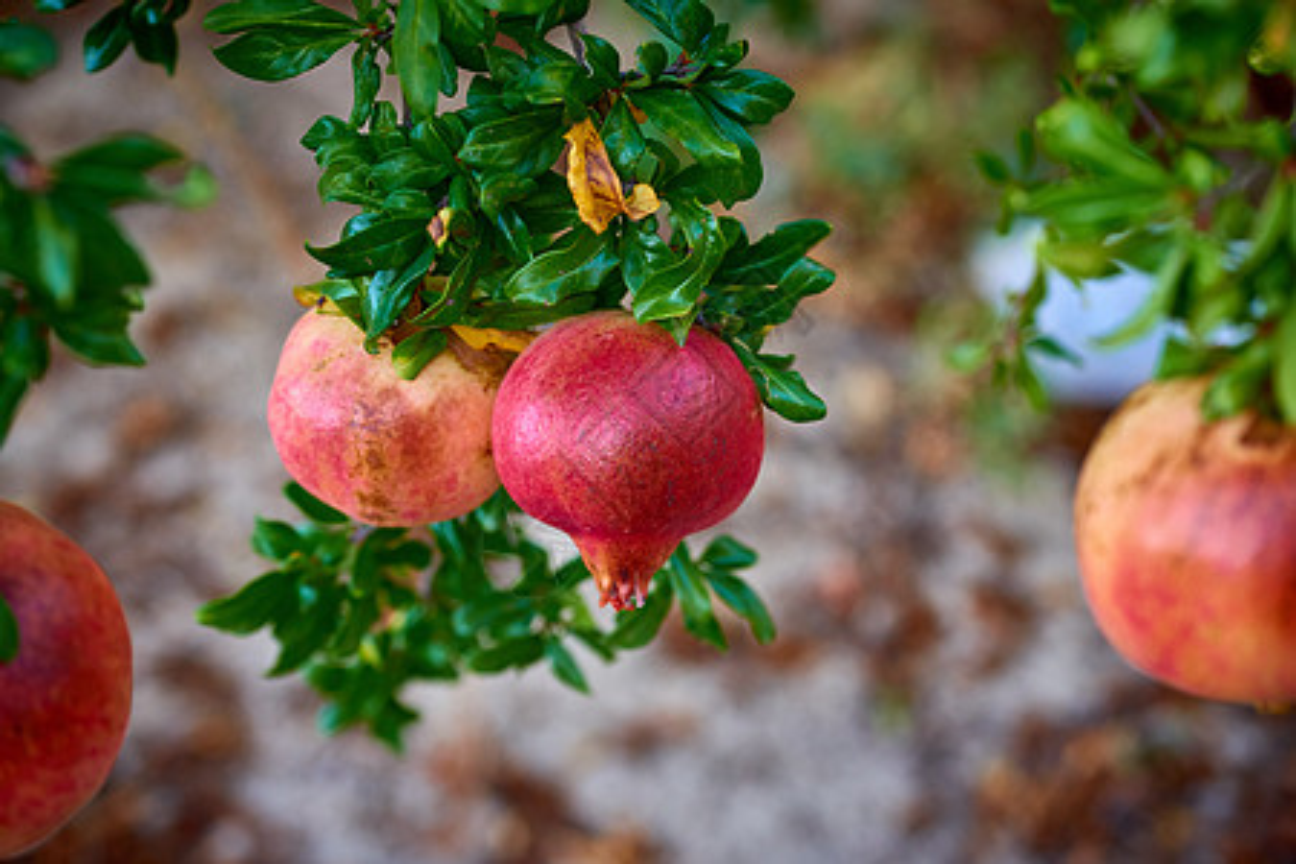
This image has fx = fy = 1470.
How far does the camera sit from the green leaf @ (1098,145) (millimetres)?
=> 409 mm
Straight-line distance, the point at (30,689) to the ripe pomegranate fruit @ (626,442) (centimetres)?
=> 21.4 cm
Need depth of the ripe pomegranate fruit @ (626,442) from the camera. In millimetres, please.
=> 429 mm
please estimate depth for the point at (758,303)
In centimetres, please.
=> 48.3 cm
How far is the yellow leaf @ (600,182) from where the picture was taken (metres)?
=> 0.452 m
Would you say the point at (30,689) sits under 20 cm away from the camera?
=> no
